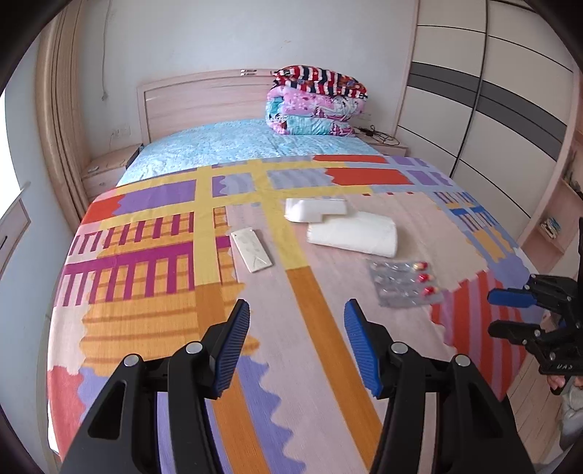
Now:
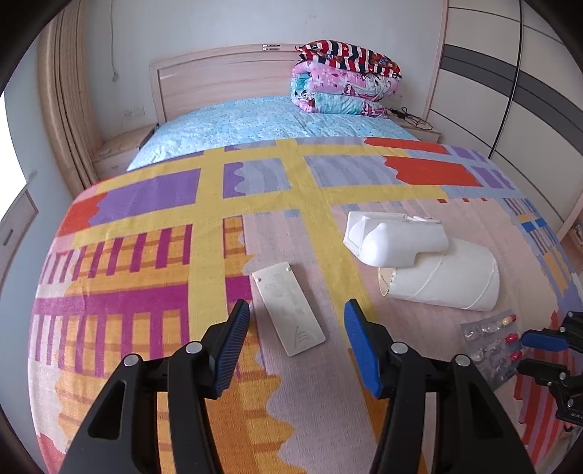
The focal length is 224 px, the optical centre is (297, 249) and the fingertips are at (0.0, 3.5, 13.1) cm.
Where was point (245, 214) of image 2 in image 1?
[227, 205]
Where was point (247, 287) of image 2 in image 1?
[228, 240]
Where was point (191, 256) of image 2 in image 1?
[194, 228]
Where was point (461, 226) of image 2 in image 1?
[379, 209]
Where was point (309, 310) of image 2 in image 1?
[262, 250]
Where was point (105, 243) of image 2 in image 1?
[131, 224]
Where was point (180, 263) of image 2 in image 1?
[187, 232]
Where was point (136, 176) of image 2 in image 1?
[148, 184]
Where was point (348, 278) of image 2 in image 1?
[287, 235]
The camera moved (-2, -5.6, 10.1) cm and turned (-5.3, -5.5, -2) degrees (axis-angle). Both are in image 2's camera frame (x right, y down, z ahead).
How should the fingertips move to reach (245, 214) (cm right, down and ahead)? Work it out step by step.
Same point in image 1: (227, 205)
Lens distortion: small
With the camera's turn undone = (227, 205) rotated by (5.3, 5.5, 2) degrees = (251, 182)
Disparity in y = 182 - 214 = -32 px
Pixels from centre = 182 - 249 = -67 px
Depth = (focal length * move down - pixels from centre * move ahead) / disparity = (224 * (-5.6) - (-67) * 10.1) / (-32) = (-1254.4 - (-676.7)) / (-32) = -577.7 / (-32) = 18.1 cm
Right of the camera: about -4.3 cm
Down from the camera: about -2.9 cm
From the fingertips = (right, down, depth) - fingertips = (-4.3, -2.9, 18.1) - (0.0, 3.5, 13.1) = (-4.3, -6.4, 5.0) cm
Between the fingers? no
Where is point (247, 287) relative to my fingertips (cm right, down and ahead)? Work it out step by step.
Same point in image 1: (228, 240)
Lens distortion: small
With the camera's turn undone = (228, 240) rotated by (5.3, 5.5, 2) degrees = (251, 218)
Disparity in y = 218 - 287 = -69 px
Pixels from centre = 218 - 249 = -31 px
Depth = (focal length * move down - pixels from centre * move ahead) / disparity = (224 * (-5.6) - (-31) * 10.1) / (-69) = (-1254.4 - (-313.1)) / (-69) = -941.3 / (-69) = 13.6 cm
Right of the camera = (x - centre x) * depth / focal length = (247 - 297) * 13.6 / 224 = -3.0 cm
Down from the camera = (y - centre y) * depth / focal length = (287 - 249) * 13.6 / 224 = 2.3 cm
From the fingertips = (right, down, depth) - fingertips = (-3.0, 2.3, 13.6) - (0.0, 3.5, 13.1) = (-3.0, -1.2, 0.5) cm
Between the fingers? maybe
